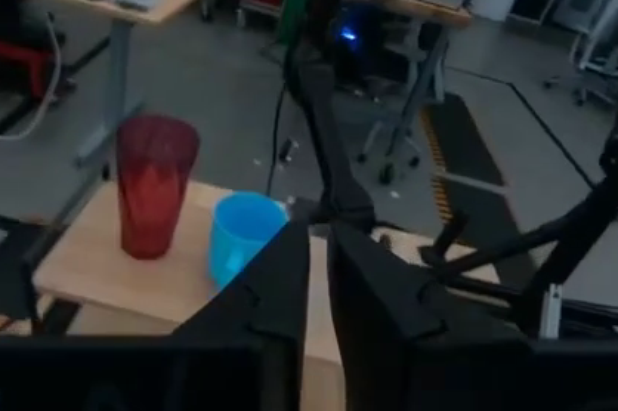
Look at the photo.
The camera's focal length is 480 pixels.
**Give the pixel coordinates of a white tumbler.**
white tumbler not visible

